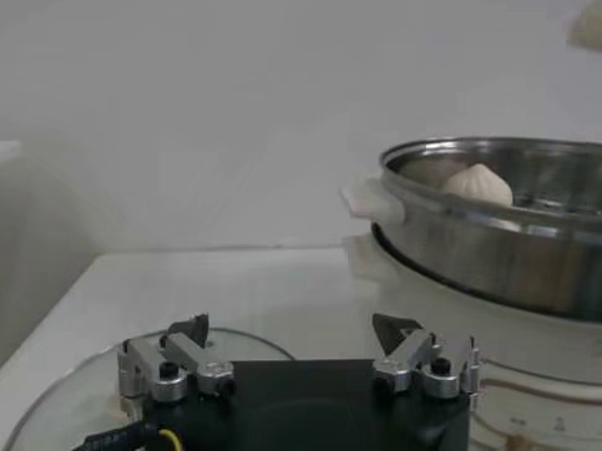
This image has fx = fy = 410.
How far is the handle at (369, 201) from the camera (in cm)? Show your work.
Physical size ≈ 4.9 cm
Opposite edges: (344, 201), (400, 201)
Size in pixels = 400 - 344 = 56 px
Depth = focal length * physical size / size in pixels = 410 * 4.9 / 56 = 35.9 cm
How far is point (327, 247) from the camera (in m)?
0.732
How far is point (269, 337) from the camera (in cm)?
50.3
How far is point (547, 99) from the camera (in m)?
0.647
